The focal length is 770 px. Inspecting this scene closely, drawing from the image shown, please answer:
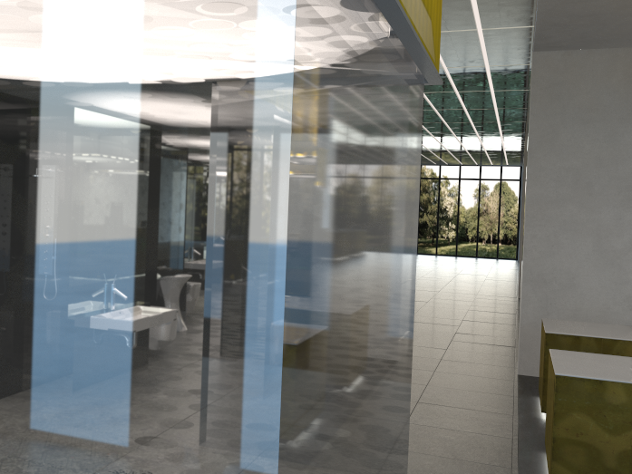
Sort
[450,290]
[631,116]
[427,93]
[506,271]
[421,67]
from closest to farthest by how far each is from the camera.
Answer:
[421,67], [631,116], [427,93], [450,290], [506,271]

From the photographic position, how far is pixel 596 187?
13.6 metres

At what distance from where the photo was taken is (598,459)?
311 inches

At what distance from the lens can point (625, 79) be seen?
13491mm

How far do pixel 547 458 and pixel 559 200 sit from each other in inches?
236

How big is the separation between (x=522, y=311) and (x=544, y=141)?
282 centimetres

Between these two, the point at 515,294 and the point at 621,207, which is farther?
the point at 515,294

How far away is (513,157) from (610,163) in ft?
104

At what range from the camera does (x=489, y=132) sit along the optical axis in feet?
106

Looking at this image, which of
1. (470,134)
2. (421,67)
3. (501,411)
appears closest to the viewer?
(421,67)

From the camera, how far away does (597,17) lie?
1149 cm

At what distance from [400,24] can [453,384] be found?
27.4 feet

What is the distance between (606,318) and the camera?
44.8ft

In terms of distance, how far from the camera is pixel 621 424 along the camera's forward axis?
784 centimetres

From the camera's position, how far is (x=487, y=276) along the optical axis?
3631 centimetres

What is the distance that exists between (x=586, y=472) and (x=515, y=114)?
19.8 meters

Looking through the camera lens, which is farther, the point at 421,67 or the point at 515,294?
the point at 515,294

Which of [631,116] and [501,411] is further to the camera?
[631,116]

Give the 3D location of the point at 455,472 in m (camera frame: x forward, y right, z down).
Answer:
(8.35, 1.34, 2.38)

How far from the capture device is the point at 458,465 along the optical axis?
339 inches

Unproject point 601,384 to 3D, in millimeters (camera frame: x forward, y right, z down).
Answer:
(7867, 2534, 1353)

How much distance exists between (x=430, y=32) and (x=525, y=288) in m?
7.80

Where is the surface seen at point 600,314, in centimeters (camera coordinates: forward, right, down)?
(1365, 440, 123)
